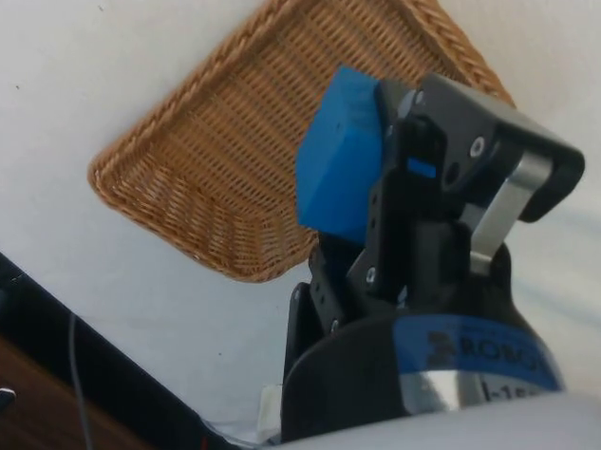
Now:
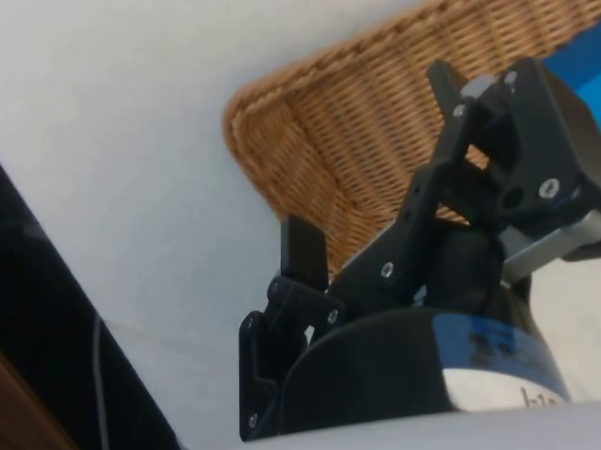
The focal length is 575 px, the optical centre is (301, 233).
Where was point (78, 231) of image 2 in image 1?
[52, 272]
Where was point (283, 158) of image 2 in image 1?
[155, 195]
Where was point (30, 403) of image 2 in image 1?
[82, 407]
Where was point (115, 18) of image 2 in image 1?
[11, 119]
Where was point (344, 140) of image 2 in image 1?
[202, 169]
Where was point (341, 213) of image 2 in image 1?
[223, 223]
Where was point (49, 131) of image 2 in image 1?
[2, 205]
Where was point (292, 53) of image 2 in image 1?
[143, 114]
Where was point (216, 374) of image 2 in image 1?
[202, 359]
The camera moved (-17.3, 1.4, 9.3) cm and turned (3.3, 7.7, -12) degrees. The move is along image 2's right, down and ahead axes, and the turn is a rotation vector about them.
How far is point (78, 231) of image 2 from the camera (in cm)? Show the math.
Same point in image 1: (52, 272)
Lens distortion: small
Without the rotation = (52, 272) rotated by (-3.3, -7.7, 12) degrees = (-53, 244)
Disparity in x = -53 − 78 = -131 px
Pixels from centre = -53 − 301 = -354 px
Depth = (focal length × move right − pixels from centre × move ahead) / disparity = (575 × (-17.3) − (-354) × 9.3) / (-131) = (-9947.5 − (-3292.2)) / (-131) = -6655.3 / (-131) = 50.8 cm
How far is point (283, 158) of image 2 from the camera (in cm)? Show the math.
Same point in image 1: (155, 195)
Lens distortion: small
Without the rotation = (155, 195) rotated by (-3.3, -7.7, 12) degrees = (79, 188)
Disparity in x = 79 − 283 = -204 px
Pixels from centre = 79 − 301 = -222 px
Depth = (focal length × move right − pixels from centre × move ahead) / disparity = (575 × (-17.3) − (-222) × 9.3) / (-204) = (-9947.5 − (-2064.6)) / (-204) = -7882.9 / (-204) = 38.6 cm
